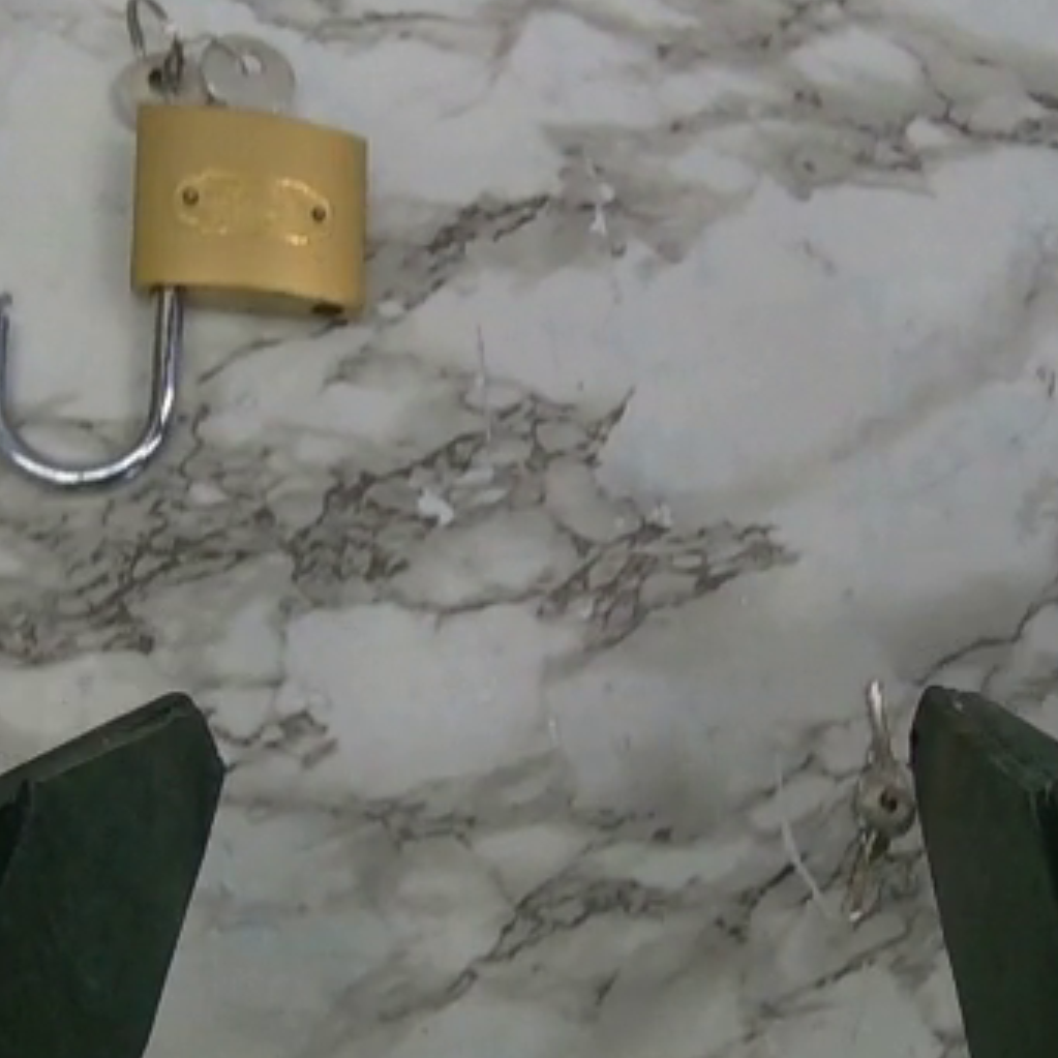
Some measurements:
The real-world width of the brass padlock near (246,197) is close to 4.6 cm.
